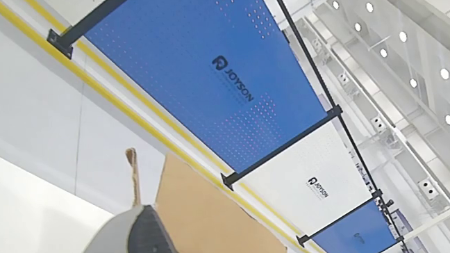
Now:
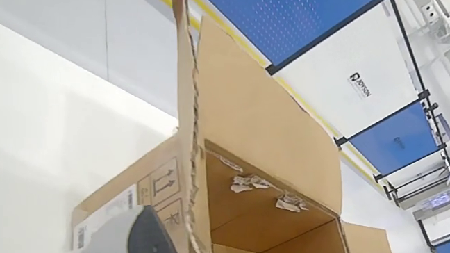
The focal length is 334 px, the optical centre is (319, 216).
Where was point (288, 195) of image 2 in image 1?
out of view
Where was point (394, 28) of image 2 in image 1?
[345, 140]
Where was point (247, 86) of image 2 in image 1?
[200, 202]
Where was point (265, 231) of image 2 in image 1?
out of view
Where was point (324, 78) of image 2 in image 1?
[285, 183]
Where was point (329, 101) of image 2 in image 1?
[291, 202]
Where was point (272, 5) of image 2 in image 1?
[236, 124]
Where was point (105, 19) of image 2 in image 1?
[81, 137]
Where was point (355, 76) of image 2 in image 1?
[312, 180]
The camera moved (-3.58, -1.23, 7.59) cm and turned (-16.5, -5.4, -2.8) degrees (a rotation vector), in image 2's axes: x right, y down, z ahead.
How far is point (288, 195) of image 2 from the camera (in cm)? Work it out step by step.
Match in image 1: out of view, so can't triangulate
Estimated depth ~ 41.0 cm
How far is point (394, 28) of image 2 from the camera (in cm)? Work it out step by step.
Match in image 1: (345, 140)
Lens distortion: small
Without the rotation = (345, 140) rotated by (16.5, 5.4, 2.8) degrees = (389, 29)
Parallax in x = 389 - 394 = -5 px, too small to triangulate
Estimated depth ~ 249.8 cm
